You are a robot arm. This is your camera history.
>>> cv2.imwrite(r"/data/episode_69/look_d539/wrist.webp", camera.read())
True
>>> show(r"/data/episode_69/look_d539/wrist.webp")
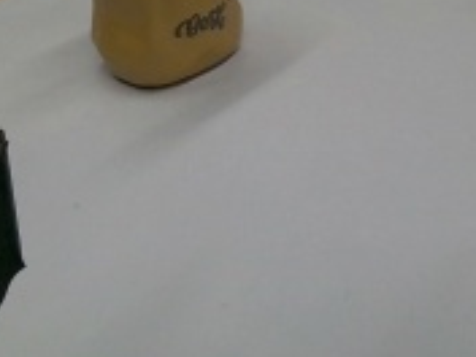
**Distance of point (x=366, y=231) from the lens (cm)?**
22.6 centimetres

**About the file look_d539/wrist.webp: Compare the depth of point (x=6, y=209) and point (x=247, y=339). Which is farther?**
Point (x=247, y=339)

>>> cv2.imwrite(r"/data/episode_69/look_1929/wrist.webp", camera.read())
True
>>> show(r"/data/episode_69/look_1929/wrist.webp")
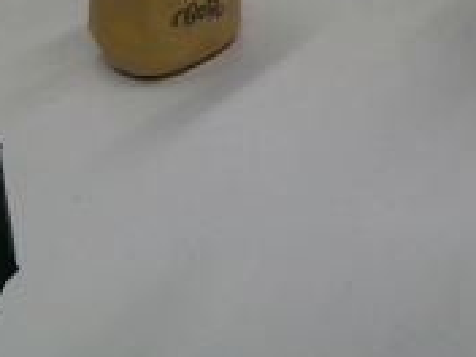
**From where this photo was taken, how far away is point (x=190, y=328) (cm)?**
19.4 centimetres

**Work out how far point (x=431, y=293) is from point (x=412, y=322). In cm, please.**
1.4 centimetres

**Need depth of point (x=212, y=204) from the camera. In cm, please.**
23.6 centimetres

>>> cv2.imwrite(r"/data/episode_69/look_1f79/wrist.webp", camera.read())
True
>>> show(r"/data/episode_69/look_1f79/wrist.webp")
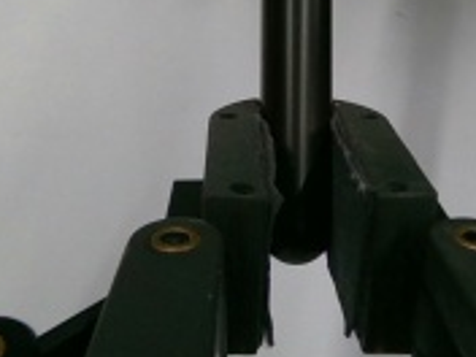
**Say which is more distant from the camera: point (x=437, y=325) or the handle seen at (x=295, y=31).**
The handle seen at (x=295, y=31)

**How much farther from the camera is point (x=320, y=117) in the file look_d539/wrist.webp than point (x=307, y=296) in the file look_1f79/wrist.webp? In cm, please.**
11.4 centimetres

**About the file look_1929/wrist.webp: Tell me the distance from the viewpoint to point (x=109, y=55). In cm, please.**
30.8 centimetres

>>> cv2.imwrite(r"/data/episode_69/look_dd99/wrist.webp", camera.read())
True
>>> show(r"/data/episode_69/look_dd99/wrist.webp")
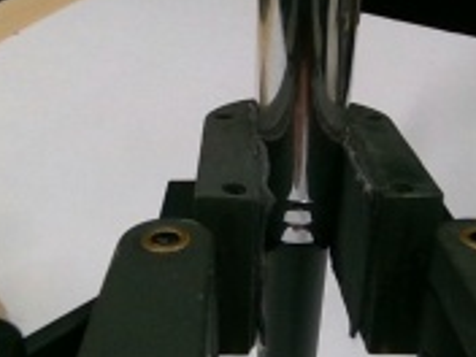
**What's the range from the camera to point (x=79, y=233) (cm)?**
29.4 centimetres

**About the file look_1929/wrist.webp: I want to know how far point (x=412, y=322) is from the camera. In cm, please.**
18.9 centimetres

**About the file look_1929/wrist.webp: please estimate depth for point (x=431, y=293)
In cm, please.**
19.7 centimetres

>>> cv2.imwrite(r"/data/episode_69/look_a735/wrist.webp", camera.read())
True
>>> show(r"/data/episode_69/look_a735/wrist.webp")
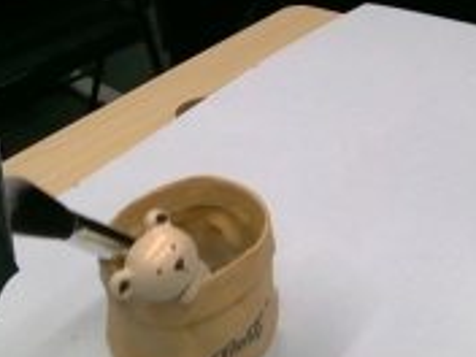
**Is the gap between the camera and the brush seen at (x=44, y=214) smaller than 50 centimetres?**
Yes

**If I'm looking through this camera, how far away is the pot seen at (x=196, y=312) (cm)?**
23.6 centimetres

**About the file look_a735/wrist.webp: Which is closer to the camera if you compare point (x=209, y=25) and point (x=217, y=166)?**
Point (x=217, y=166)

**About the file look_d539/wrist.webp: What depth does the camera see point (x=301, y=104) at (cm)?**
29.5 centimetres

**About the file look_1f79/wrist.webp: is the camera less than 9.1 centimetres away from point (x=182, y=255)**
Yes

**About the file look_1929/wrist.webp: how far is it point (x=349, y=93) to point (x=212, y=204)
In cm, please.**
9.9 centimetres

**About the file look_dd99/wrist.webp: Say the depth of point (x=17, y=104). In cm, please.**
38.1 centimetres

